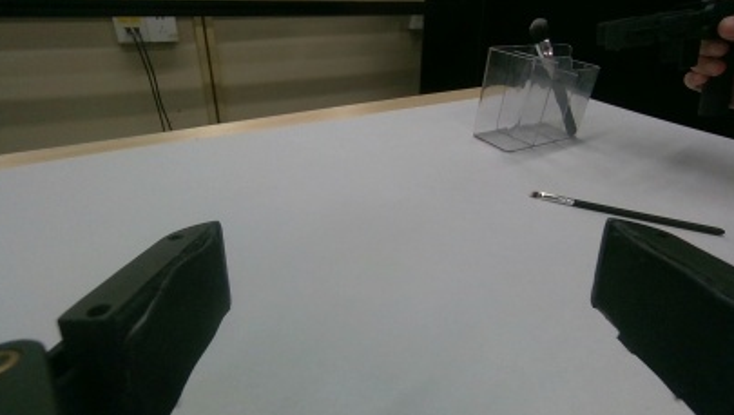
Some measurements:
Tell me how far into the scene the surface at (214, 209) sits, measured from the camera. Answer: Around 305 mm.
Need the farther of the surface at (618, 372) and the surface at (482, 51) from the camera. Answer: The surface at (482, 51).
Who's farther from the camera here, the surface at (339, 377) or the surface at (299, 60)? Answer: The surface at (299, 60).
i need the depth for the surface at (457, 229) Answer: Around 299 mm.
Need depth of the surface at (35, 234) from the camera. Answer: Around 267 mm.
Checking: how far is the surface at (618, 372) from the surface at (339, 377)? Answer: Around 142 mm.
